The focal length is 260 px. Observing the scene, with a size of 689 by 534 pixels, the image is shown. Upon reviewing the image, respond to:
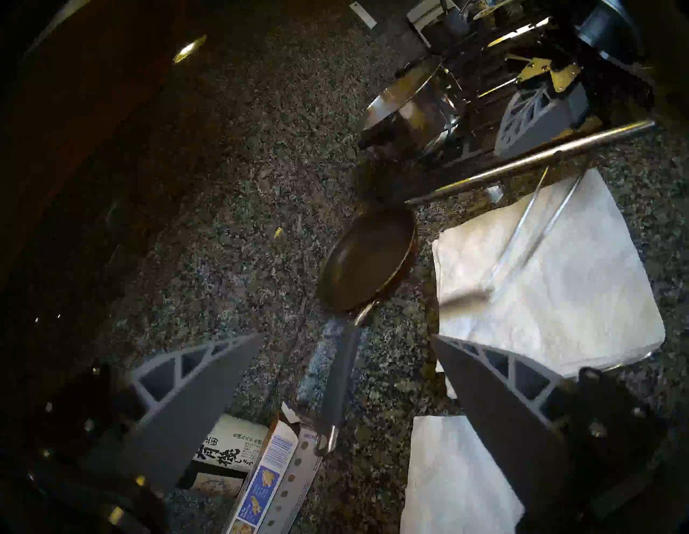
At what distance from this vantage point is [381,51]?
806 millimetres

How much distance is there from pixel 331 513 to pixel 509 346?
10.17 inches

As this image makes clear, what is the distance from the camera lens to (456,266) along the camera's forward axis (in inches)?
10.11

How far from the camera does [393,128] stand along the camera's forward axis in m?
0.393

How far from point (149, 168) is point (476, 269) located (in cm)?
47.8

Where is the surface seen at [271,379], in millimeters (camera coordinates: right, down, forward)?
(-131, 202, 461)

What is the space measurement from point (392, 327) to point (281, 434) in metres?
0.185

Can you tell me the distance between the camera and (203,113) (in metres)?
0.428

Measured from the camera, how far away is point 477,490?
174mm

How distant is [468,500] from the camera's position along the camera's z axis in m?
0.173

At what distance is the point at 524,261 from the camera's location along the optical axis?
21.2cm

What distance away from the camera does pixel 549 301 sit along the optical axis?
17.9 centimetres

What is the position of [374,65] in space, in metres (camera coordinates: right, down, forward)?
(0.099, -0.653, 0.768)

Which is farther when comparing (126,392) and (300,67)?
(300,67)

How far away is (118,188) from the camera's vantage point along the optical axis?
33.8 centimetres

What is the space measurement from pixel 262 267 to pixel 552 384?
0.463 m

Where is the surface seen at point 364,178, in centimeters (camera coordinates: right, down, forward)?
(5.1, -21.7, 62.7)

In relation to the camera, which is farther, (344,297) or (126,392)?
(344,297)

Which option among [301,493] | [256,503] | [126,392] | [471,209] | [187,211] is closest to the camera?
[126,392]

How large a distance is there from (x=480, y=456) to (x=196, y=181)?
520 millimetres

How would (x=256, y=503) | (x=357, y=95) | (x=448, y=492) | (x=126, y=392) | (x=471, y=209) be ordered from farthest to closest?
(x=357, y=95) → (x=471, y=209) → (x=256, y=503) → (x=448, y=492) → (x=126, y=392)

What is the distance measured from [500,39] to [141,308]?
0.969 meters

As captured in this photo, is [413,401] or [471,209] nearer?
[413,401]
